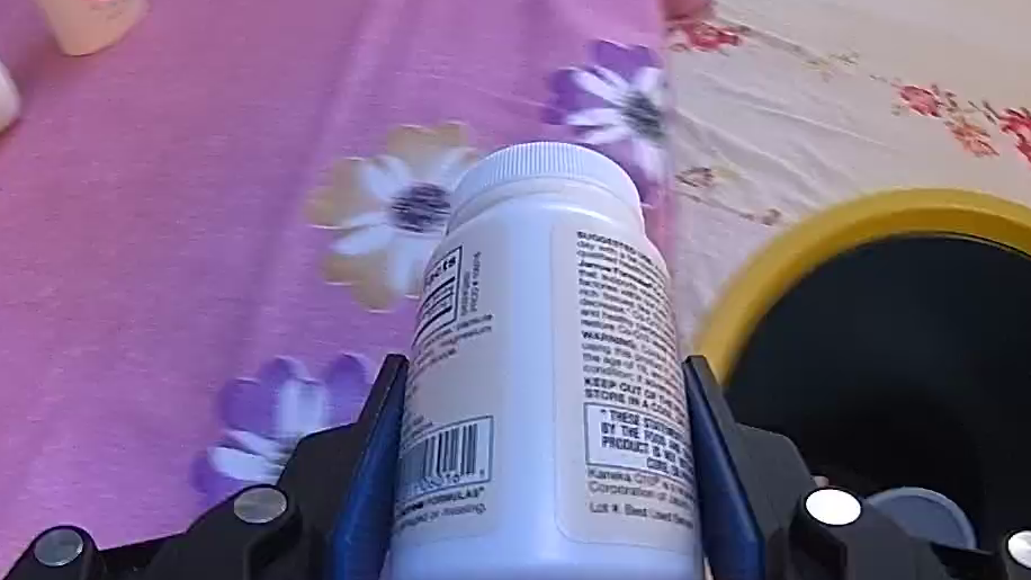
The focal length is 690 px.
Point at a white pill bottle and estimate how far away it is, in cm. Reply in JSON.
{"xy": [545, 369], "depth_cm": 9.2}
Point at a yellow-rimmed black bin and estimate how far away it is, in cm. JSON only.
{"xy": [953, 369], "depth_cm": 29.1}
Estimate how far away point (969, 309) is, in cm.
26.9
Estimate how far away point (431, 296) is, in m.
0.113
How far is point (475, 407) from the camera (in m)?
0.090
